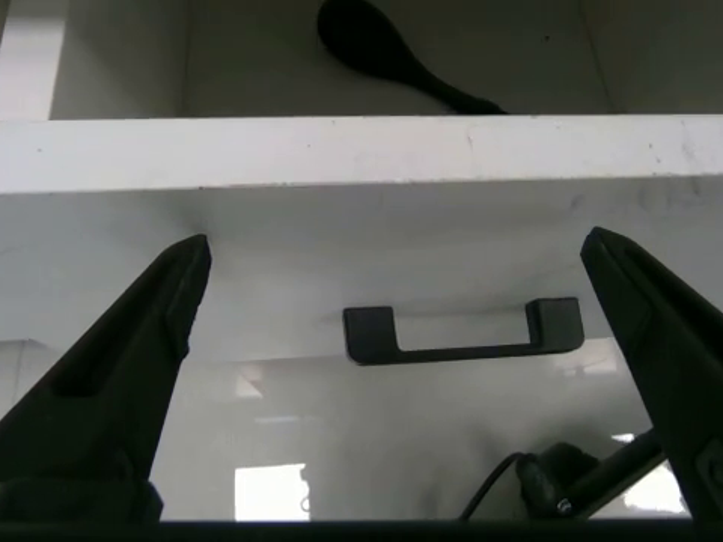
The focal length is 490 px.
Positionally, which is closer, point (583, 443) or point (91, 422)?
point (91, 422)

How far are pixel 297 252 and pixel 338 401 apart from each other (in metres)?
0.142

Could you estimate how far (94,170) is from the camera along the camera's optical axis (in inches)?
4.28

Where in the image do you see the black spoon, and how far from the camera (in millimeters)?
(396,54), 325 millimeters

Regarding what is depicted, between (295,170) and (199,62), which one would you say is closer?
(295,170)

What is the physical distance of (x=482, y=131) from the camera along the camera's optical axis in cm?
11.9

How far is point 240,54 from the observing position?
32.9 cm

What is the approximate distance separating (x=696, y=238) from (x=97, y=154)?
0.563ft

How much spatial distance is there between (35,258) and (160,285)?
0.056 metres

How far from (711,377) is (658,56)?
0.915 ft

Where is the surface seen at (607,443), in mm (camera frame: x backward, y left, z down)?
(-273, -137, 97)

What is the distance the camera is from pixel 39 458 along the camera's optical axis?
7.0 centimetres

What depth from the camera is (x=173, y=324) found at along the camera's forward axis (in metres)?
0.106

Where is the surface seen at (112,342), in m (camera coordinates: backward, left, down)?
(-0.092, 0.047, 0.013)

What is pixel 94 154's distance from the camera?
0.362 ft

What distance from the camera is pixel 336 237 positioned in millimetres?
136

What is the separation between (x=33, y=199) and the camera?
0.359 ft
